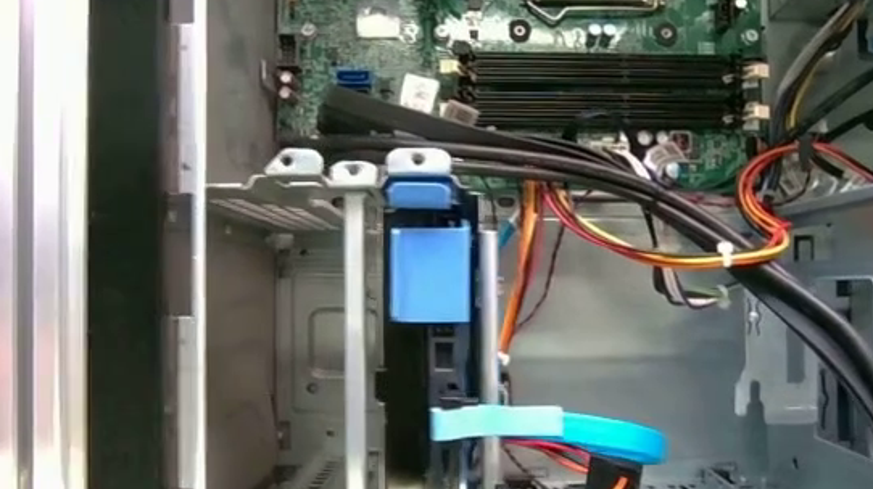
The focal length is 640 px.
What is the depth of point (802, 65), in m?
0.31
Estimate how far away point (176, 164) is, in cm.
16.2
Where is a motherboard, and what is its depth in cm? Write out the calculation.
Pixel: (591, 13)
Edge pixels: (279, 37), (761, 37)
Size in the image = 761 - 279 = 482 px
Actual size ≈ 24.1 cm
Depth = focal length × actual size / size in the image = 640 × 24.1 / 482 = 32.0 cm
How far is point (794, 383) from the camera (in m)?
0.28
